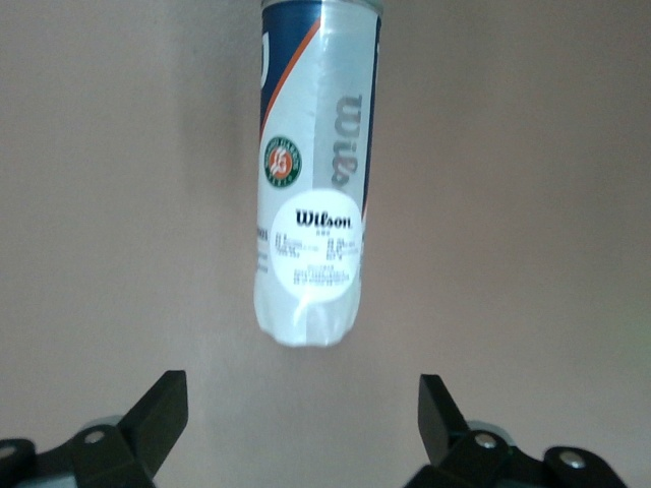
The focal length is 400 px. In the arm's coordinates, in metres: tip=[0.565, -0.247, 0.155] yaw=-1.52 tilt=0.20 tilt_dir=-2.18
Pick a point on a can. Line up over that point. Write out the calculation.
Can: pixel (319, 43)
Where the gripper would land: (289, 317)
Offset right in the image ≈ 0.022 m
Offset up in the image ≈ 0.160 m
Image right, in the arm's axes = (cos(yaw), sin(yaw)) = (cos(-1.52), sin(-1.52)) = (0.051, -0.999)
Image up, in the arm's axes = (-sin(yaw), cos(yaw)) = (0.999, 0.051)
Move = offset right × image right + offset up × image up = 0.022 × (0.051, -0.999) + 0.160 × (0.999, 0.051) = (0.161, -0.014) m
New position = tip + move = (0.565, -0.247) + (0.161, -0.014) = (0.726, -0.261) m
Length of the move = √(0.161² + (-0.014)²) = 0.162 m
Lined up before the move (within 0.02 m)? 0.162 ≥ 0.02, so no
